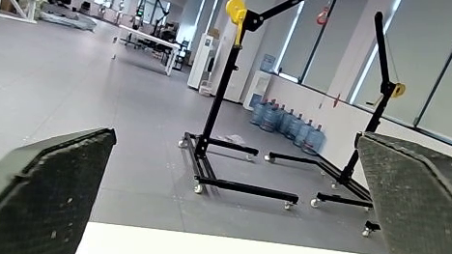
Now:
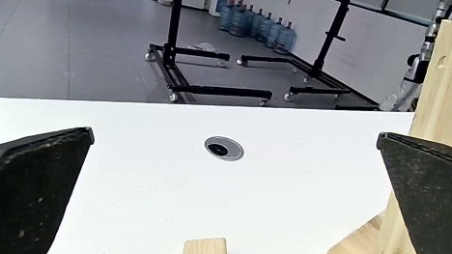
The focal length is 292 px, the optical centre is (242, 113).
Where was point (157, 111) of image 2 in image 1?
[197, 246]
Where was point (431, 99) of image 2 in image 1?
out of view
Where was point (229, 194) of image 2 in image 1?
out of view
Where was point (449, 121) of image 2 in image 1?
out of view
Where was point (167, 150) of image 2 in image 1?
out of view
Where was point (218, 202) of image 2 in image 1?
out of view
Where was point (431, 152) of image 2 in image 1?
on the gripper
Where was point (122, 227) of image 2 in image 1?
out of view
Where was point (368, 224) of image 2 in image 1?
out of view
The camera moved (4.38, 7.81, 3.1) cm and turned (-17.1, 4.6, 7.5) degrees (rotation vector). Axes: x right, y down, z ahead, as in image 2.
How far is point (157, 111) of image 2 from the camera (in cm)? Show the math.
In image 1: (197, 246)
Lens distortion: small
With the camera's turn undone = (197, 246) rotated by (17.1, -4.6, -7.5) degrees = (189, 158)
Parallax in y = 158 - 111 = 47 px
Pixels from centre = 158 - 113 = 45 px
Depth = (focal length * move down - pixels from centre * move ahead) / parallax = (292 * 7.81 - 45 * 3.1) / 47 = (2280.52 - 139.5) / 47 = 2141.02 / 47 = 45.6 cm
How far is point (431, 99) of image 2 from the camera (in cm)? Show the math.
In image 1: out of view, so can't triangulate
Depth by eye ≈ 18.5 cm
